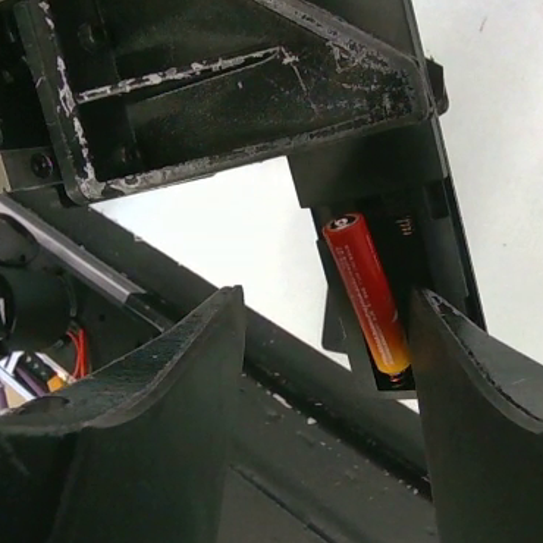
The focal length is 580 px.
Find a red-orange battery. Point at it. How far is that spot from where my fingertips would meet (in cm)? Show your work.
Where the fingertips would meet: pixel (326, 300), depth ≈ 14.9 cm
Red-orange battery: pixel (348, 238), depth ≈ 13.5 cm
Ahead = object depth − fingertip depth = 13.5 − 14.9 = -1.4 cm
Right of the fingertips ≈ 0.5 cm
Down from the fingertips ≈ -1.6 cm
Distance = √(ahead² + right² + down²) = √((-1.4)² + 0.5² + (-1.6)²) = 2.2 cm
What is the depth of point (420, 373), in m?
0.131
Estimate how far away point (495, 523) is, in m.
0.074
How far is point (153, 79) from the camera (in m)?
0.136
